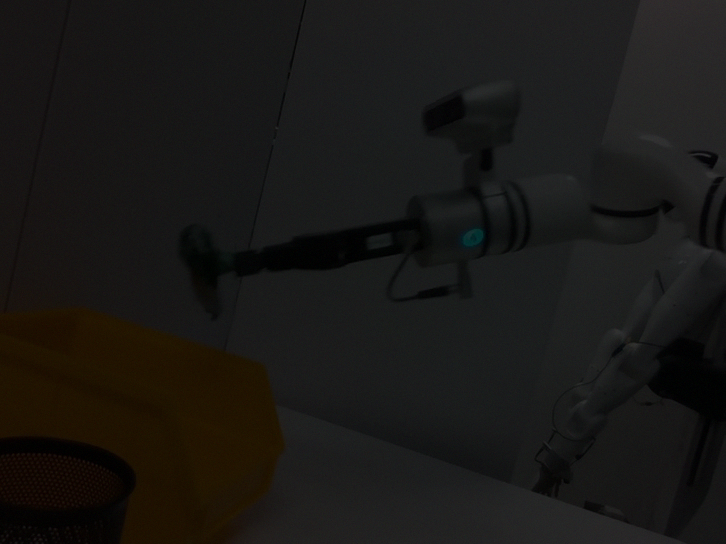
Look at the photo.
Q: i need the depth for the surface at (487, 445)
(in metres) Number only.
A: 0.857
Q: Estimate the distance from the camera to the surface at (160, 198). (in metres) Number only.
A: 0.698
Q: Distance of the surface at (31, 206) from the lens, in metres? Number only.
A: 0.536
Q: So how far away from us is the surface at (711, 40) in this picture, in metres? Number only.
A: 2.332
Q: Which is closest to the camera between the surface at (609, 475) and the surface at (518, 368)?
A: surface at (518, 368)
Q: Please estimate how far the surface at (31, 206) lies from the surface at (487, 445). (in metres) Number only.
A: 0.585
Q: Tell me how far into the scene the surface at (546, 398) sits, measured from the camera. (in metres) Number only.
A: 2.553
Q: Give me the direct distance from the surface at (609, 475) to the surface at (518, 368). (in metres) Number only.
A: 1.956
